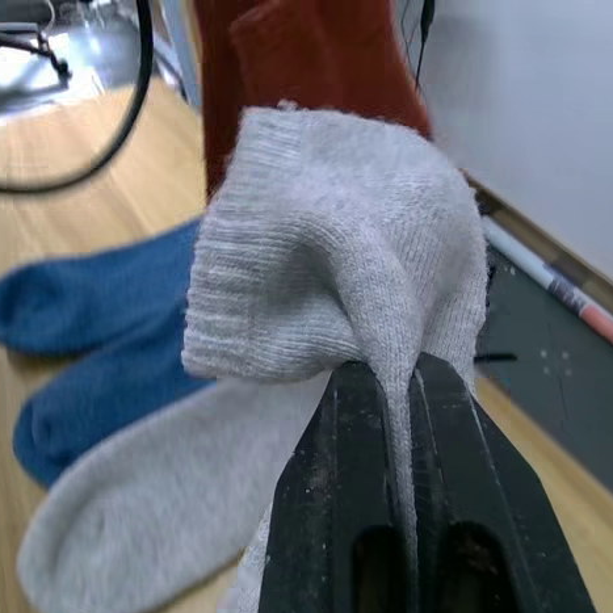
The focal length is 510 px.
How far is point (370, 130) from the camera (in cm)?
11.9
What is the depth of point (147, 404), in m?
0.280
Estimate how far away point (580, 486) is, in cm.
25.3
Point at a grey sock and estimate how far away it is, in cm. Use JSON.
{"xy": [163, 504], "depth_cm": 24.2}
